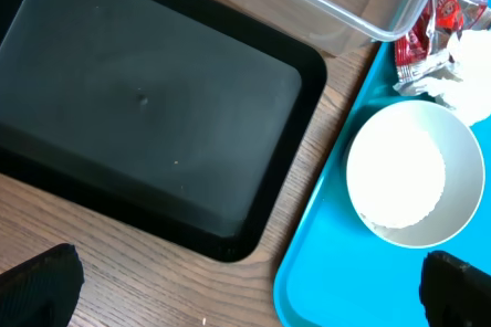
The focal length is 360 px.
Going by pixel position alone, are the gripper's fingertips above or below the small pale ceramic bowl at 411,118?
The gripper's fingertips appear below the small pale ceramic bowl at 411,118 in the 2D image.
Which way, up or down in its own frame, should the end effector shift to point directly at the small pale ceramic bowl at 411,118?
In the end effector's frame, pointing straight at the small pale ceramic bowl at 411,118 requires the gripper to move down.
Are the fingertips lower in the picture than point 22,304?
No.
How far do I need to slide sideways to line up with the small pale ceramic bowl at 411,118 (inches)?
Measured left/right from the fingertips, the small pale ceramic bowl at 411,118 sits 5.7 in to the right.
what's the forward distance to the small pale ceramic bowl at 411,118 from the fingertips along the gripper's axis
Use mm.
The gripper's remaining advance to be level with the small pale ceramic bowl at 411,118 is 227 mm.
